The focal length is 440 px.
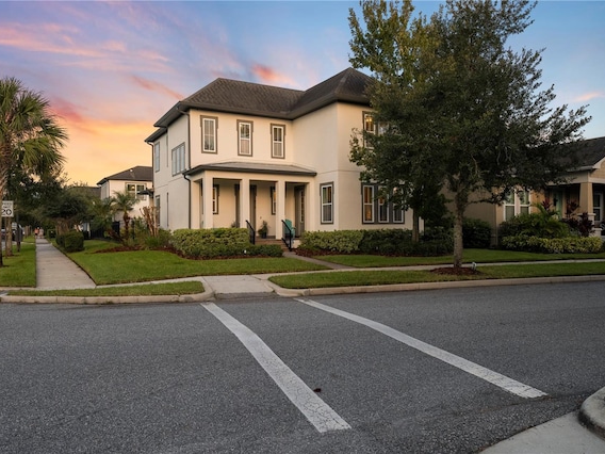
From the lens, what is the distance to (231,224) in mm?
23565

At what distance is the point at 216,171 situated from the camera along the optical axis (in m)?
20.0

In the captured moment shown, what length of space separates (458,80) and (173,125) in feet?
55.2

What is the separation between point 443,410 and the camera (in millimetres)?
3975

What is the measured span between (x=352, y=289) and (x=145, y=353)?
6403 millimetres

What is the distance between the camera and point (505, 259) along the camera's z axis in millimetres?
17960

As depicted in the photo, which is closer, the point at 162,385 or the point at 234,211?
the point at 162,385

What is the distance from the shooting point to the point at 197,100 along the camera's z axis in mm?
21252

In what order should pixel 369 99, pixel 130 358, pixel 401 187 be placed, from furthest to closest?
1. pixel 369 99
2. pixel 401 187
3. pixel 130 358

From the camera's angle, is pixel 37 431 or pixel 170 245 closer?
pixel 37 431

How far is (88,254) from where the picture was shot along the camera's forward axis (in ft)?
70.7

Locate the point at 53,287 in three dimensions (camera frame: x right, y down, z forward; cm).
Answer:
(-651, 157, 1155)

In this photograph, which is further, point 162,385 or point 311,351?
point 311,351

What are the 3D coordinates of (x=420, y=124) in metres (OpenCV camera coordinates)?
(3.45, -3.01, 13.07)

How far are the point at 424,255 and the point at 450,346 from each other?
13608mm

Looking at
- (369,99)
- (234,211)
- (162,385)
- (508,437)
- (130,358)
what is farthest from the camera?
(234,211)

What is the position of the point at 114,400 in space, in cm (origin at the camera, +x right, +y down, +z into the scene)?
(-177, 163, 415)

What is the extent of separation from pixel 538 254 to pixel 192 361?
1974 cm

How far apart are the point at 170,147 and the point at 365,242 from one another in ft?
41.9

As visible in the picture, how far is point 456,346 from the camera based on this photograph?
602 cm

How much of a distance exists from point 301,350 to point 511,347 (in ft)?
9.27

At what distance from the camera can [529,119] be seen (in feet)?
41.5

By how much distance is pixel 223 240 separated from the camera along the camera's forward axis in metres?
18.4
